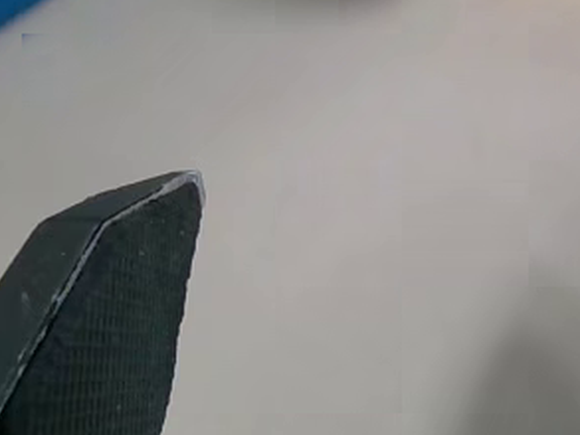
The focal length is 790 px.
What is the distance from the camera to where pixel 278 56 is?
16.4cm

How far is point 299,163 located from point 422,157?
22 millimetres

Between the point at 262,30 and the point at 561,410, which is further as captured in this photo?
the point at 262,30

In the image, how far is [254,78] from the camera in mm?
159

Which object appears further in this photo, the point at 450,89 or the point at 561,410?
the point at 450,89

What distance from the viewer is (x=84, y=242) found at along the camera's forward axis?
76mm

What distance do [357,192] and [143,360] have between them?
2.46 inches

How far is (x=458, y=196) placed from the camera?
0.448ft

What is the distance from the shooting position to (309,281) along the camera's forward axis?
4.93 inches

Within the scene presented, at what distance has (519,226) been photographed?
132 mm

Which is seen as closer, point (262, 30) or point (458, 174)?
point (458, 174)

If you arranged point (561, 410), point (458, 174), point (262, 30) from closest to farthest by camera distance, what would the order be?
point (561, 410) < point (458, 174) < point (262, 30)

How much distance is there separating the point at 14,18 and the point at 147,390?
11.5 cm

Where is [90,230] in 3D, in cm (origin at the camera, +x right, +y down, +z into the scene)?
(-1.8, 0.1, 7.7)

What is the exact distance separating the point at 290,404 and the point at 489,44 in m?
0.09

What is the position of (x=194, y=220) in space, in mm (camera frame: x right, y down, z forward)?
(-11, 0, 100)

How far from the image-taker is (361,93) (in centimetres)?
15.5

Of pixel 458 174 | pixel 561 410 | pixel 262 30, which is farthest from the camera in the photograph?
pixel 262 30

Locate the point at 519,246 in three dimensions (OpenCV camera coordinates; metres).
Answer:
(0.038, 0.005, 0.130)

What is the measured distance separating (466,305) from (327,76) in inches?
2.33

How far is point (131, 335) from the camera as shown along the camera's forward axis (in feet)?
0.27

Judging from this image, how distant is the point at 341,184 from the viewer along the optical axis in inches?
5.46
